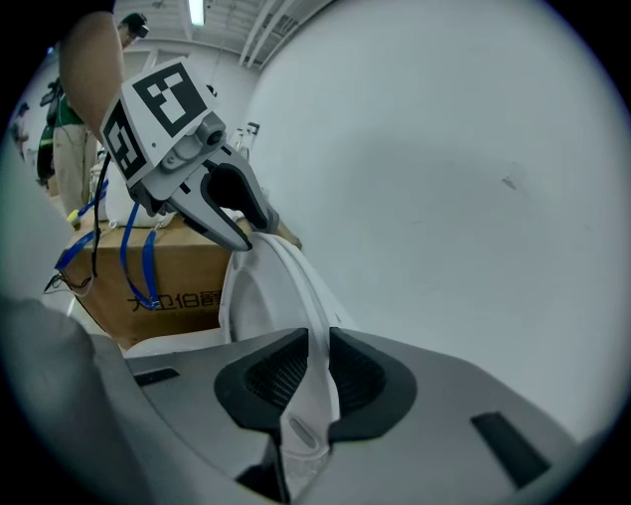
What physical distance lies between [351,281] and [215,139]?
373mm

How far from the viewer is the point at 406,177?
0.26 meters

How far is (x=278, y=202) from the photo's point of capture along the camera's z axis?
718 mm

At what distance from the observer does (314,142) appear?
19.66 inches

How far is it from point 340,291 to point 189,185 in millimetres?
383

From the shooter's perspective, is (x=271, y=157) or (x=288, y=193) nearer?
(x=288, y=193)

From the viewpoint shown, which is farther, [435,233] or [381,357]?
[435,233]

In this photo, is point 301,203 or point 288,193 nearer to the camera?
point 301,203

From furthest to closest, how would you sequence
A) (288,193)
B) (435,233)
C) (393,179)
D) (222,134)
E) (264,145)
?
(264,145) > (288,193) > (393,179) > (435,233) > (222,134)

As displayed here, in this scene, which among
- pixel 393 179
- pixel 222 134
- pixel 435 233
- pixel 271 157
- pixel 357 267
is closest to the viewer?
pixel 222 134

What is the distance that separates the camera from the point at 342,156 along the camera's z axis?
395mm

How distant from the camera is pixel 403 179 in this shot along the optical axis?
26.6 centimetres

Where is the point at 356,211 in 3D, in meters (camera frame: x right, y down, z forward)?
(0.102, -0.104, 0.364)

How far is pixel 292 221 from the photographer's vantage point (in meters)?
0.61

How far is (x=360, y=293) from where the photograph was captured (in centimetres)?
34.9

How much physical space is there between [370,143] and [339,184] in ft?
0.45

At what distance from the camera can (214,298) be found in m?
0.49

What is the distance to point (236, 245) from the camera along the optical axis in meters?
0.16

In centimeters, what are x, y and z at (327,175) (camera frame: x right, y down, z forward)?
(3.7, -24.4, 44.6)

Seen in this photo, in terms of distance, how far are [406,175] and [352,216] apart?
160mm

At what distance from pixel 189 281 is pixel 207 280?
5.8 centimetres

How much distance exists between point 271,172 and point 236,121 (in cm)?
292.3

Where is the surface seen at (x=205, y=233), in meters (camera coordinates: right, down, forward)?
(-0.114, -0.020, 0.135)
